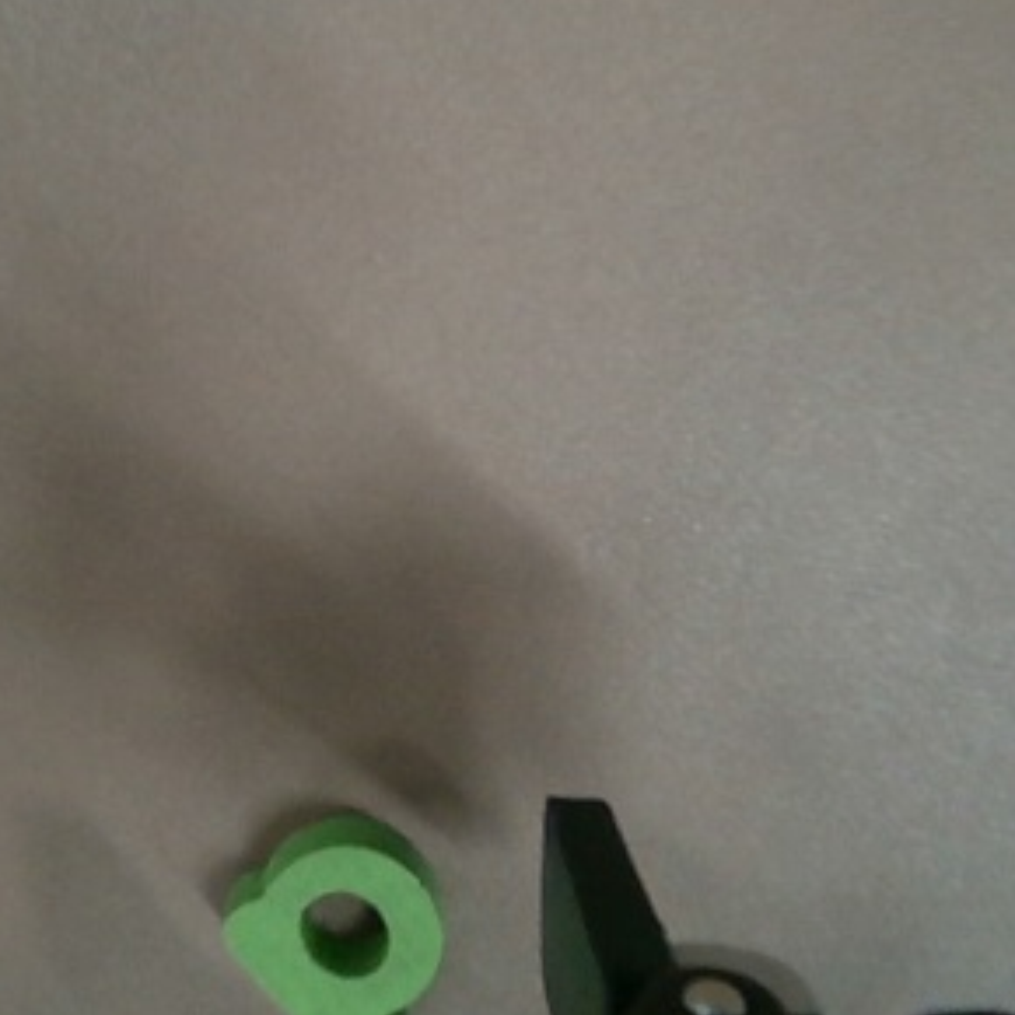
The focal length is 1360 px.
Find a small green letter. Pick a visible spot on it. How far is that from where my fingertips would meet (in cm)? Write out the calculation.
Where the fingertips would meet: at (247, 902), depth ~ 16.4 cm
Small green letter: at (348, 985), depth ~ 16.3 cm
Forward = object depth - fingertip depth = 16.3 - 16.4 = -0.1 cm
Right of the fingertips ~ 1.2 cm
Down from the fingertips ~ 1.0 cm
Total distance = sqrt(forward**2 + right**2 + down**2) = sqrt((-0.1)**2 + 1.2**2 + 1.0**2) = 1.6 cm
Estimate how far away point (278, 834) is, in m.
0.168
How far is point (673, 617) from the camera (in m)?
0.163
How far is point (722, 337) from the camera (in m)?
0.159
